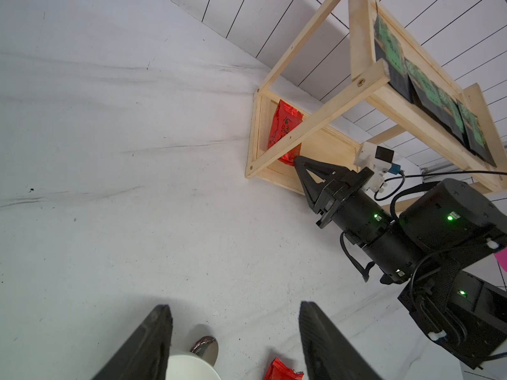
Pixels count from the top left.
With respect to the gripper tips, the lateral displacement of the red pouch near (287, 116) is 11 centimetres to the right.
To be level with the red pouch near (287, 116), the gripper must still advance 36 centimetres.
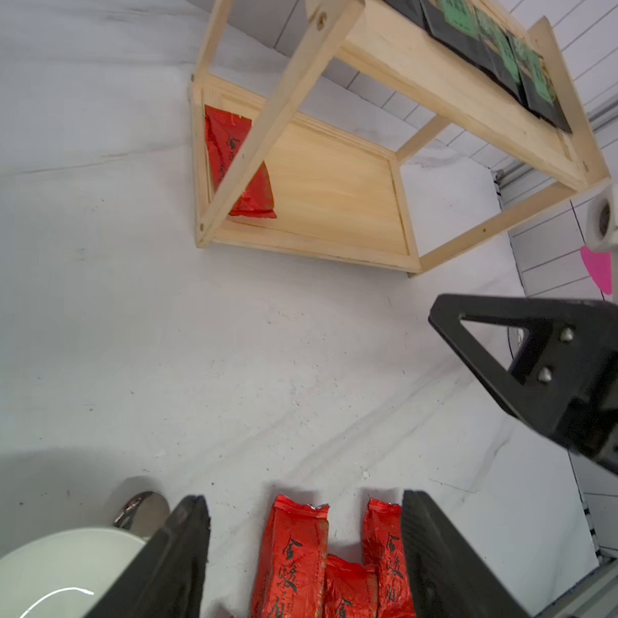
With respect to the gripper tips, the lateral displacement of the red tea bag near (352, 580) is 5 centimetres to the right.
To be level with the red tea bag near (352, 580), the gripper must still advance 10 centimetres.
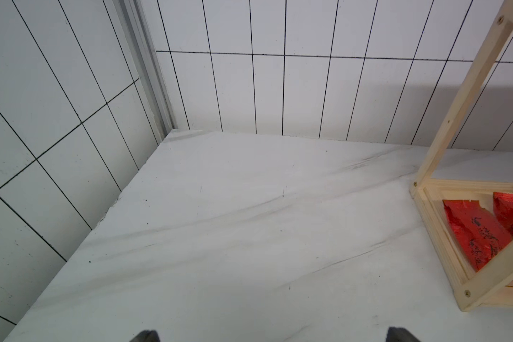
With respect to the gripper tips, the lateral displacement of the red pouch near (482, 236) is 23 centimetres to the right.
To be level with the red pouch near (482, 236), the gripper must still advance 15 centimetres.
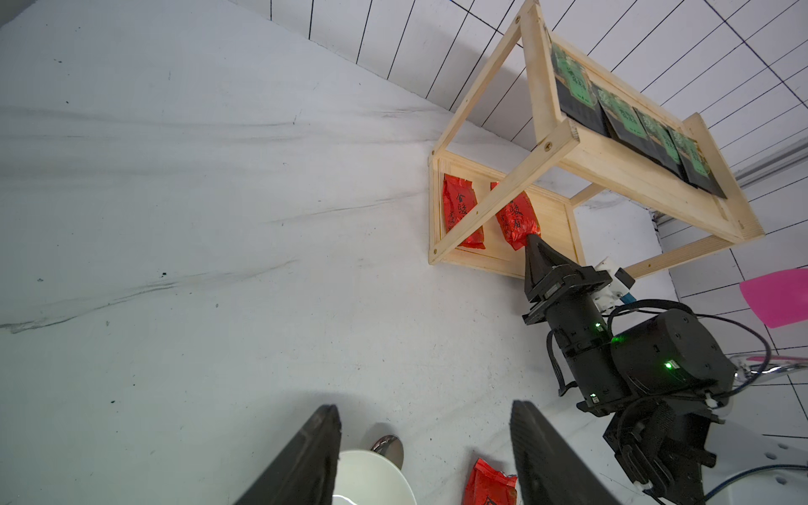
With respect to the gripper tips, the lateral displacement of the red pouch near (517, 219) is 14 centimetres to the right.
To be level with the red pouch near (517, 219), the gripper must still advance 32 centimetres.
